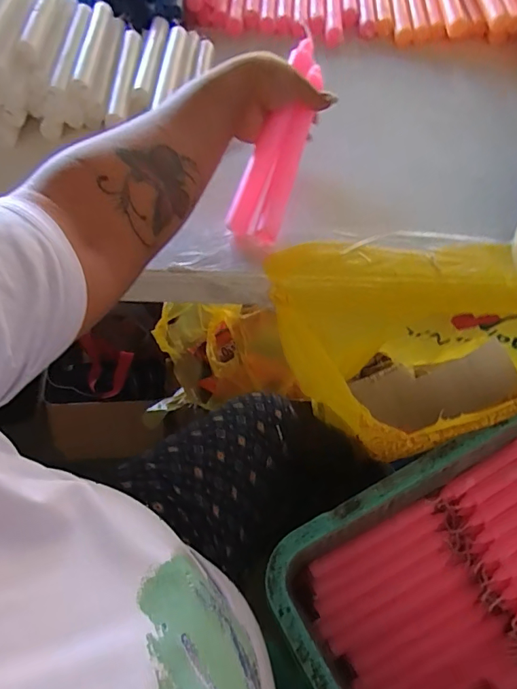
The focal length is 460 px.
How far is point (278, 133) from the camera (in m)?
0.441
